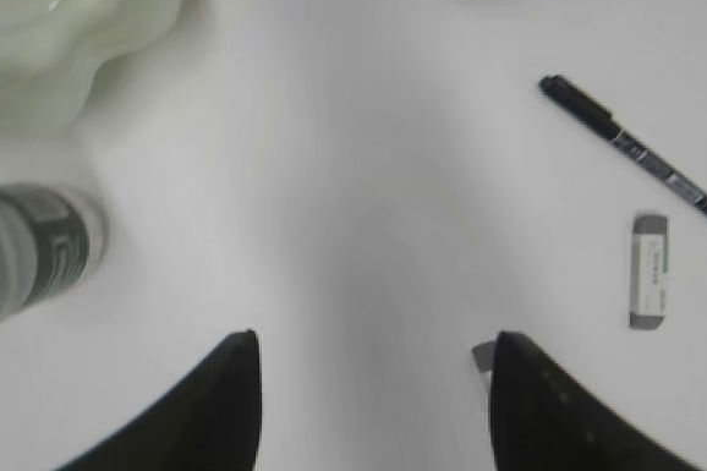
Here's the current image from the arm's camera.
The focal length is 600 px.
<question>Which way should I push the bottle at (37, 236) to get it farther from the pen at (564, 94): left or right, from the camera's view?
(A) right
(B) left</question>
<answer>B</answer>
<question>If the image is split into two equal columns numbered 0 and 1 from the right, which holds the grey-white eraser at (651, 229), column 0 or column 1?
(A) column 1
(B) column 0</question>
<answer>B</answer>
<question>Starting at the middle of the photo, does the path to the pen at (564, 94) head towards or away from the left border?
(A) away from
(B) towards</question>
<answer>A</answer>
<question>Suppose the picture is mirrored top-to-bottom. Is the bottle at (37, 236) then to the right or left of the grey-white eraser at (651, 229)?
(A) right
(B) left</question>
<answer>B</answer>
